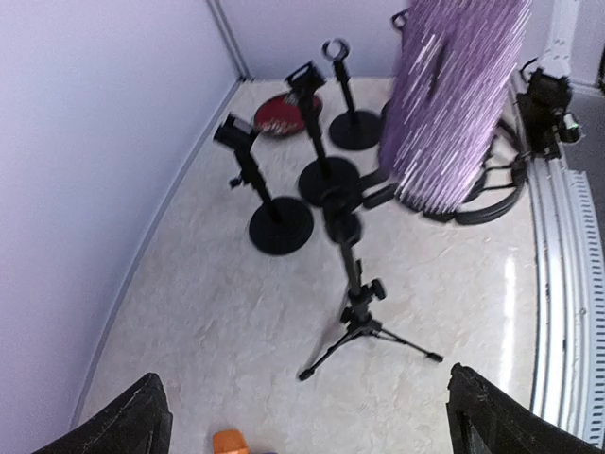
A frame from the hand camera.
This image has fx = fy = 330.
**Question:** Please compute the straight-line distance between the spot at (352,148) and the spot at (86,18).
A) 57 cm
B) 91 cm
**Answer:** A)

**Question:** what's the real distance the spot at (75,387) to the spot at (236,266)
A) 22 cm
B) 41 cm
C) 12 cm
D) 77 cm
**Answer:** B)

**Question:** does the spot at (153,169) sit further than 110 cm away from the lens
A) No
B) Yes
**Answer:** A)

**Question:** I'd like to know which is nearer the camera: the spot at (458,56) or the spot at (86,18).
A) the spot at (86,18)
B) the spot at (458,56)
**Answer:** B)

